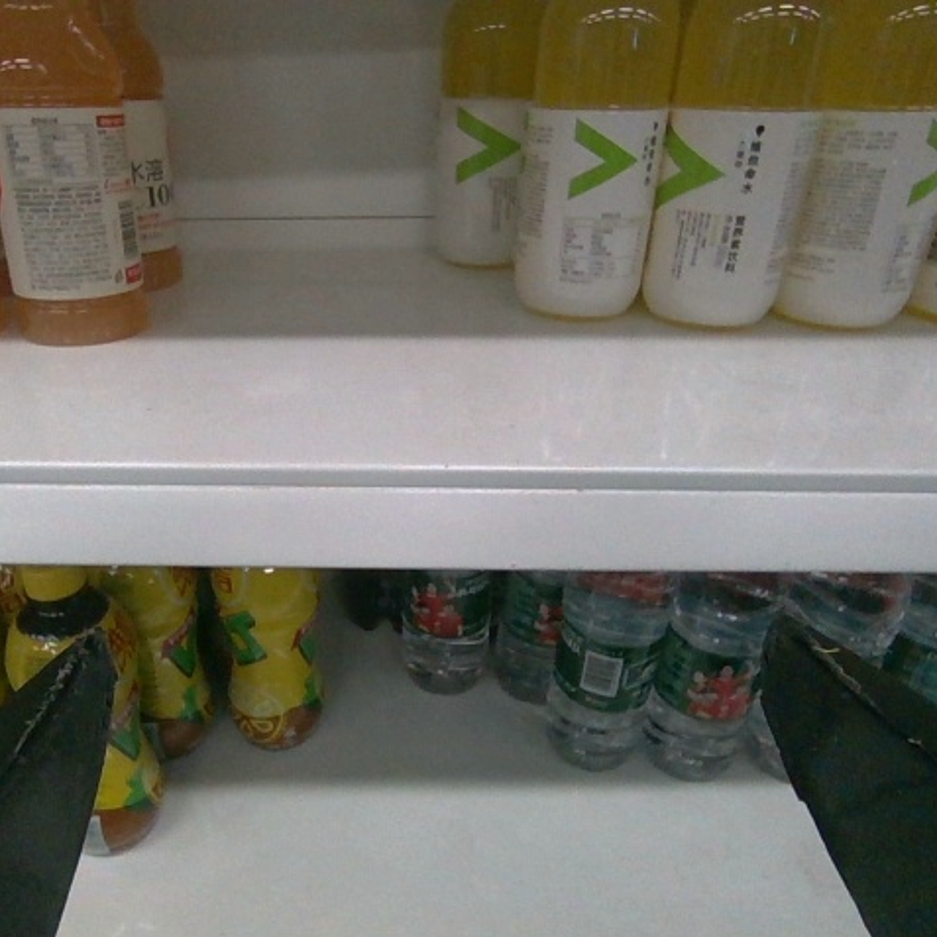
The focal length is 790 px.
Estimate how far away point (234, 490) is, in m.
0.268
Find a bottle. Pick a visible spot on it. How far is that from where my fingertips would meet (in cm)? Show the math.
Where the fingertips would meet: pixel (430, 667), depth ≈ 10.0 cm
Bottle: pixel (607, 54), depth ≈ 35.1 cm
Ahead = object depth − fingertip depth = 35.1 − 10.0 = 25.1 cm
Right of the fingertips ≈ 10.2 cm
Down from the fingertips ≈ -21.7 cm
Total distance = √(ahead² + right² + down²) = √(25.1² + 10.2² + (-21.7)²) = 34.7 cm
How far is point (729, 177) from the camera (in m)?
0.357
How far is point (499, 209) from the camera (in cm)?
48.5
